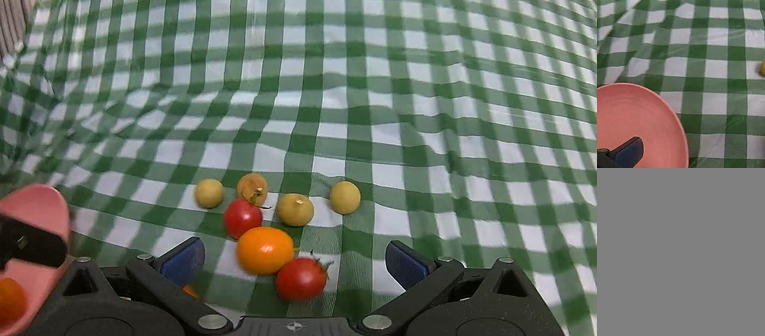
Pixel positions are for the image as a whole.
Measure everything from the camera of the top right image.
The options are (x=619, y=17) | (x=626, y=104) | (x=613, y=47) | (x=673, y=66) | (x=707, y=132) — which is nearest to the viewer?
(x=707, y=132)

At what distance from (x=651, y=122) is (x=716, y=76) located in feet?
0.37

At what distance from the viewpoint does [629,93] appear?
260mm

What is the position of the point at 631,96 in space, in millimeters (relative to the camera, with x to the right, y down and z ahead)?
(-69, 17, 260)

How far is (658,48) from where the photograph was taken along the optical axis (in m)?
0.31

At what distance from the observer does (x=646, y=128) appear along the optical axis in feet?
0.80

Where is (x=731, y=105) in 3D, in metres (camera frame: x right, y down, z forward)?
(0.068, 0.029, 0.248)

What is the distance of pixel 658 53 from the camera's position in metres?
0.30

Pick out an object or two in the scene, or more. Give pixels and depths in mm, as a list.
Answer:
- green-and-white checked cloth (712,24): 310 mm
- pink bowl (619,127): 253 mm

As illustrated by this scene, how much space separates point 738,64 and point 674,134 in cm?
13.8

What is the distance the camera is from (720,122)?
0.24 metres

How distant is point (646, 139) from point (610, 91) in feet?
0.28

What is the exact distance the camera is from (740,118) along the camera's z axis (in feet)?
0.78

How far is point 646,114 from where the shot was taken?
25.1 cm

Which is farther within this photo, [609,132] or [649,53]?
[649,53]

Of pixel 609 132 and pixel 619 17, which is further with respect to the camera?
pixel 619 17

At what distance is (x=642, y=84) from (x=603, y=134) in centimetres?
9.5

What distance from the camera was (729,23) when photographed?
30.5cm
